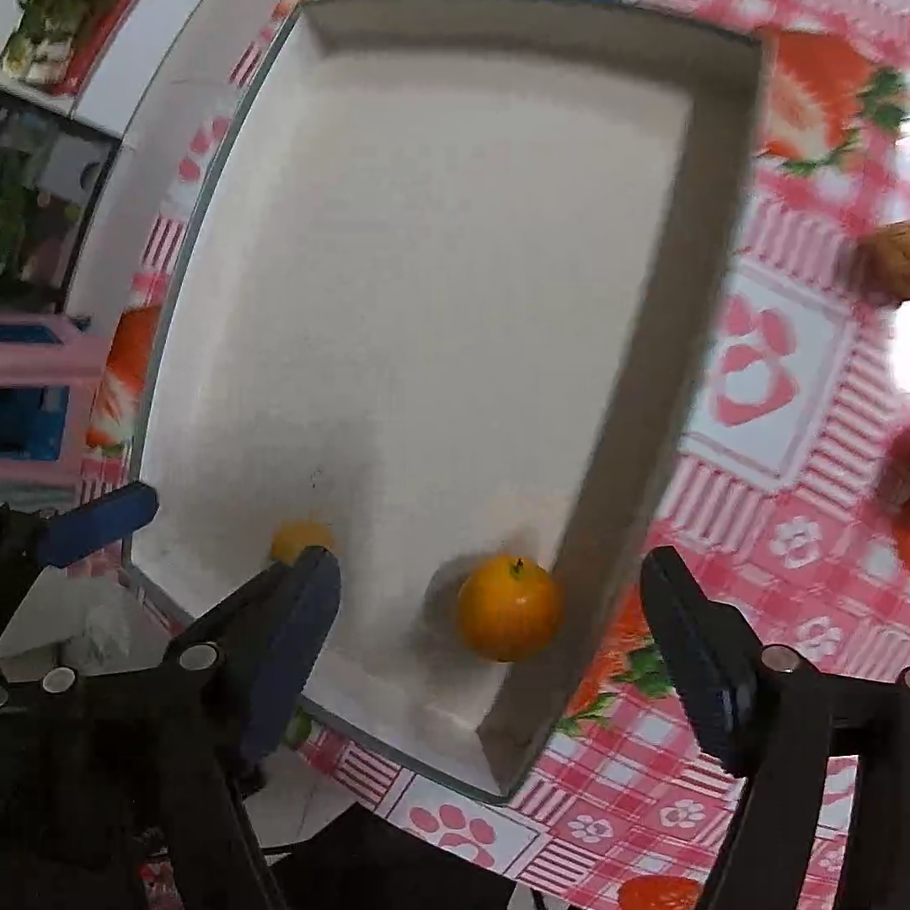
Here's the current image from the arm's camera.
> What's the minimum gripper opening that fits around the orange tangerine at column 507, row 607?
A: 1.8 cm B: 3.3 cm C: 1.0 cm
B
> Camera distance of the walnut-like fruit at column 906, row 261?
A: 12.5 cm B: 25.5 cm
A
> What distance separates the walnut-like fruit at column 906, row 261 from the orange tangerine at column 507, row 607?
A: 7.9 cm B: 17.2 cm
B
